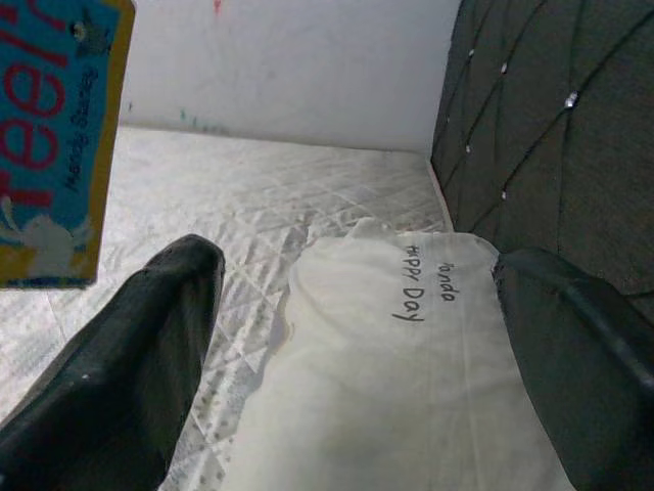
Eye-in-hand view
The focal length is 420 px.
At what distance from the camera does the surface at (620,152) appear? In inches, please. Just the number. 14.7
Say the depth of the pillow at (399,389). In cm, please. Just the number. 35.3
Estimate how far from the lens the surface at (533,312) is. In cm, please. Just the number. 8.6
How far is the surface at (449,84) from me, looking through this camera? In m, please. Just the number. 1.150
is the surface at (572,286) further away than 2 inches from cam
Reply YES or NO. YES
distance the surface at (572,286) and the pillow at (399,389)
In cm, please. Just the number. 30.1
